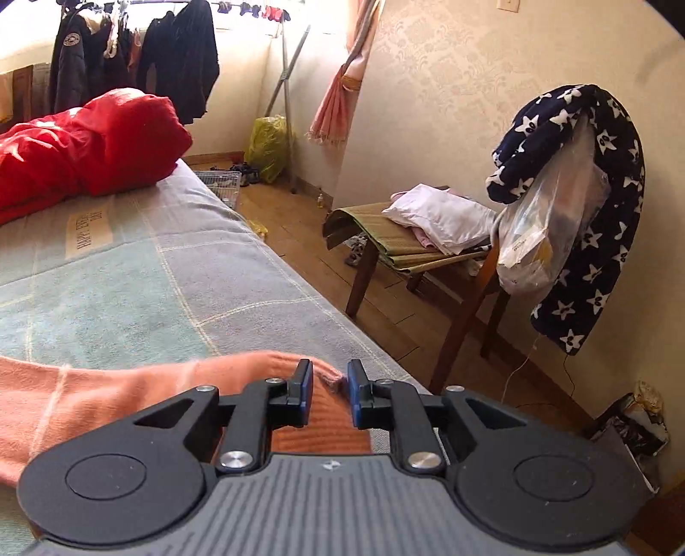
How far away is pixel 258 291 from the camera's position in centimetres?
35.5

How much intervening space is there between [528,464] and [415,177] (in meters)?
1.304

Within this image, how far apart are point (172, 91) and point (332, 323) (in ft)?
4.656

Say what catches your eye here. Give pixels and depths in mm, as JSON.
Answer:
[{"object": "checked green-blue cover", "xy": [129, 265], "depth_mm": 334}, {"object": "star-print garment", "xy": [600, 214], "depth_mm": 444}, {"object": "rack", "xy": [284, 71], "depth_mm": 1682}, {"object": "wooden chair", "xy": [467, 318], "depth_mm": 737}]

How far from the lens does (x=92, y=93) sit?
2.691 ft

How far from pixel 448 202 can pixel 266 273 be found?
626mm

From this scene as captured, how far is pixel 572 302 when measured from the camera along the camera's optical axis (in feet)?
1.807

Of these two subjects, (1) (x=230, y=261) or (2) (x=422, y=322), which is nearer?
(1) (x=230, y=261)

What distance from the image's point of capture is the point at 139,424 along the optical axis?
0.205ft

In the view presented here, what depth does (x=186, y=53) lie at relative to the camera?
3.365ft

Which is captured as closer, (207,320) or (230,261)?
(207,320)

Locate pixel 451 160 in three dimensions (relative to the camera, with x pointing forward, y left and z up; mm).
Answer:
(1061, -449, 499)

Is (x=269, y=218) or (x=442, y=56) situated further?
(x=269, y=218)

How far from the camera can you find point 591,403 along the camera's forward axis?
0.812 m

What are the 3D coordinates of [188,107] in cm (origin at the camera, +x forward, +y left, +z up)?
(115.4, 64.7, 84.2)

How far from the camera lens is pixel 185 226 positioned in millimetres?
433

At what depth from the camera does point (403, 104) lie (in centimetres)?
114.4

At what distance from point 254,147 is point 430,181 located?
1.295m
